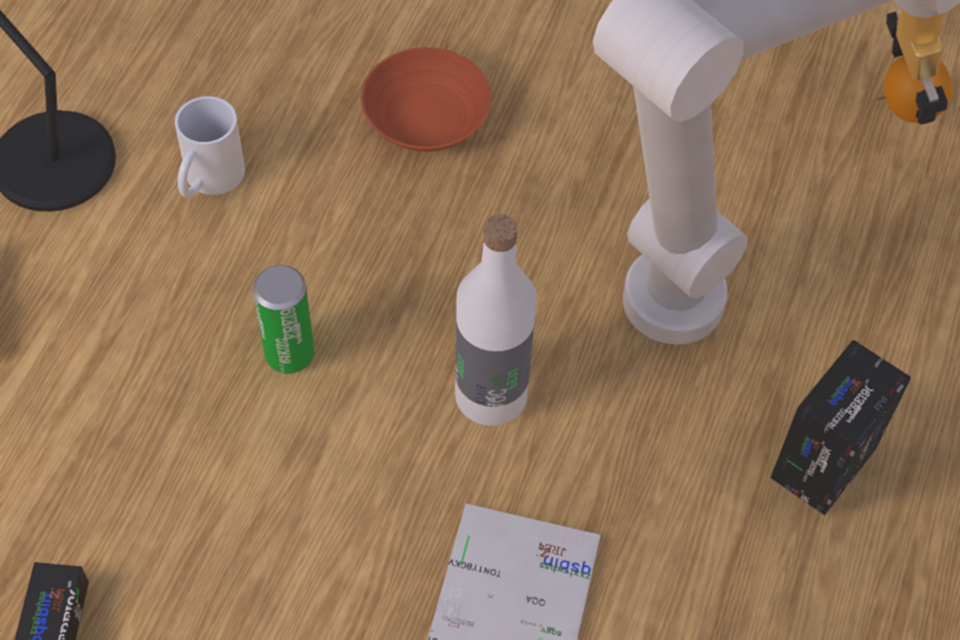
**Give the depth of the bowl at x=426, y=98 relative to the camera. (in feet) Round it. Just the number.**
6

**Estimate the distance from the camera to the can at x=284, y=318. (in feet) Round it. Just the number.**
5

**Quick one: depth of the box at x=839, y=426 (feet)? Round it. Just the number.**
5

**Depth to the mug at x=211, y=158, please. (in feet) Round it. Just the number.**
6

